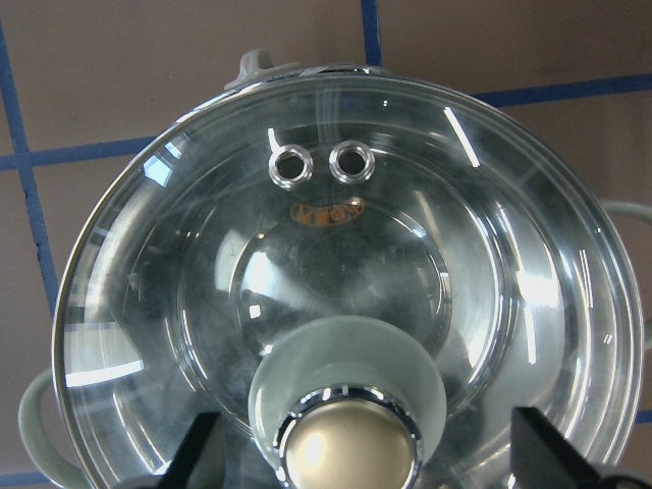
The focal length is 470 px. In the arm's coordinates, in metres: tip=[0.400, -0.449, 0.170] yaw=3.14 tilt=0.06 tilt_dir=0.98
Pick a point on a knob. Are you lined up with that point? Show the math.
Knob: pixel (347, 448)
Going straight down, the gripper lands at: (364, 418)
Error right in the image ≈ -0.006 m
Error up in the image ≈ 0.002 m
Image right, in the arm's axes = (cos(yaw), sin(yaw)) = (cos(3.14), sin(3.14)) = (-1.000, 0.002)
Image up, in the arm's axes = (-sin(yaw), cos(yaw)) = (-0.002, -1.000)
Move = error right × image right + error up × image up = -0.006 × (-1.000, 0.002) + 0.002 × (-0.002, -1.000) = (0.006, -0.002) m
Goal = tip + move = (0.400, -0.449) + (0.006, -0.002) = (0.406, -0.451) m
Distance to move = √(0.006² + (-0.002)²) = 0.006 m
Lined up (within 0.02 m)? 0.006 < 0.02, so yes
